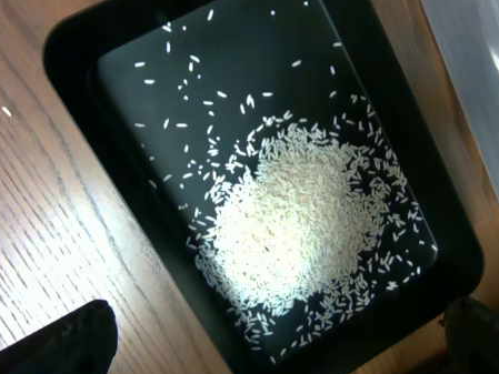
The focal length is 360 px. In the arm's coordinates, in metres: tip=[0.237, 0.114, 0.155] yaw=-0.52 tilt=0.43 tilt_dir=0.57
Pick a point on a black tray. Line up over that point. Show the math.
Black tray: at (106, 107)
Going straight down, the gripper lands at: (229, 220)
Offset right in the picture ~ -0.079 m
Offset up in the picture ~ 0.075 m
Picture right, in the arm's axes = (cos(yaw), sin(yaw)) = (cos(-0.52), sin(-0.52)) = (0.868, -0.497)
Picture up, in the arm's axes = (-sin(yaw), cos(yaw)) = (0.497, 0.868)
Move = offset right * picture right + offset up * picture up = -0.079 * (0.868, -0.497) + 0.075 * (0.497, 0.868) = (-0.031, 0.104) m
New position = tip + move = (0.237, 0.114) + (-0.031, 0.104) = (0.206, 0.218) m
Distance to move = sqrt((-0.031)**2 + 0.104**2) = 0.109 m
Already lined up (within 0.02 m)? 0.109 >= 0.02, so no
